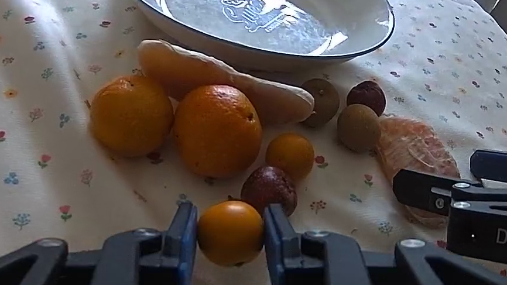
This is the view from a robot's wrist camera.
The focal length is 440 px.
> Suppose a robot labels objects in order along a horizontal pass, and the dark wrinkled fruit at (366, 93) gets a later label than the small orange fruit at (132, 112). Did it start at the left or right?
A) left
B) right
A
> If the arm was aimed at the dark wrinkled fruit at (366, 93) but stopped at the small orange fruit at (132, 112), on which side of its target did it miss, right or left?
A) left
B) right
A
